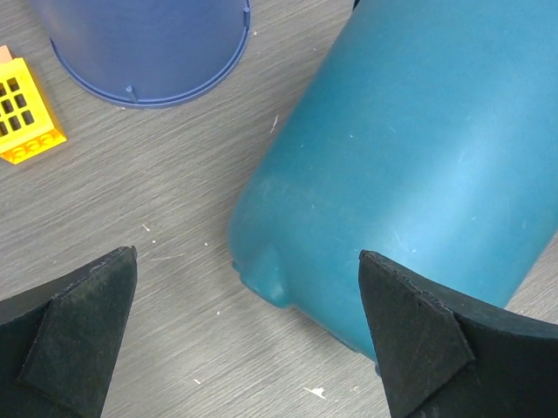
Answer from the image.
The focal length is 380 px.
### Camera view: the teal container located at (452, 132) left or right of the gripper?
right

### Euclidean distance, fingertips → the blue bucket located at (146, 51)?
28.5cm

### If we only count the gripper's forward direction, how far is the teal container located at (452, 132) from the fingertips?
7.6cm

